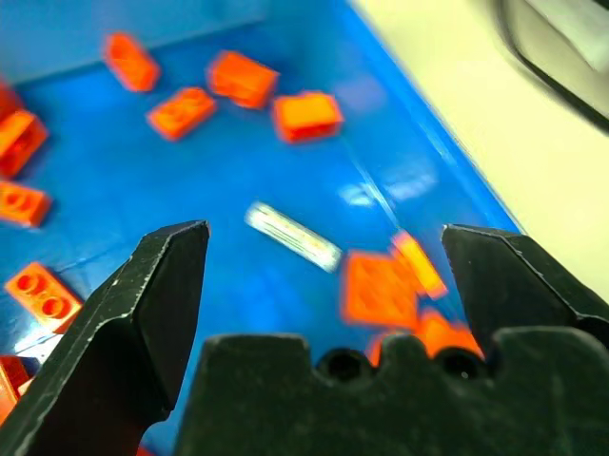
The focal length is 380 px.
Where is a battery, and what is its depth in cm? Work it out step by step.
Position in the image: (292, 236)
Opposite edges: (249, 209), (338, 262)
Size in the image = √((338 − 249)² + (262 − 209)²) = 104 px
True size ≈ 5.4 cm
Depth = focal length × true size ÷ size in the image = 380 × 5.4 ÷ 104 = 19.7 cm
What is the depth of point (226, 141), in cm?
21.2
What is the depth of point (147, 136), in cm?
20.6
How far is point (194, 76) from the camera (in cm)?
22.4
